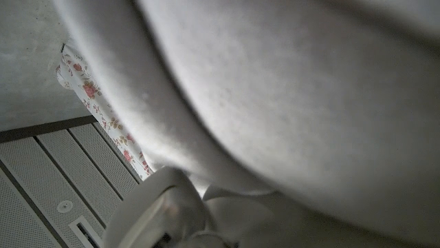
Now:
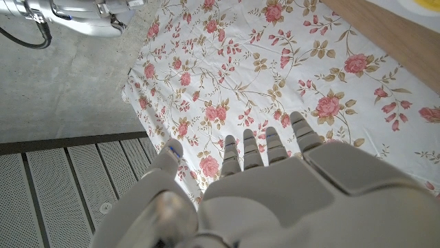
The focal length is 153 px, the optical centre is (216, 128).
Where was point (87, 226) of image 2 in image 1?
[44, 230]
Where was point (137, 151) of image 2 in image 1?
[94, 140]
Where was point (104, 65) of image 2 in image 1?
[21, 38]
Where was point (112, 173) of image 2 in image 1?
[65, 167]
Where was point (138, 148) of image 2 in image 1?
[95, 136]
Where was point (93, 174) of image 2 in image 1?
[39, 173]
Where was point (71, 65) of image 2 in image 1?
out of view
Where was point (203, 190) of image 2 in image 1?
hidden
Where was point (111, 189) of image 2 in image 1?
[66, 185]
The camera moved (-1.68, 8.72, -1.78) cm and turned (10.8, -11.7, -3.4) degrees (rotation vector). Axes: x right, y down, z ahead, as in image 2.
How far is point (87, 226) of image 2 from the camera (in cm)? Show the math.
Same point in image 1: (44, 230)
Lens distortion: small, but non-square pixels can throw off triangulation
Depth ~ 98.5 cm
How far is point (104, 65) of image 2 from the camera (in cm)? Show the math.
Same point in image 1: (21, 38)
Lens distortion: small, but non-square pixels can throw off triangulation
Depth ~ 97.1 cm
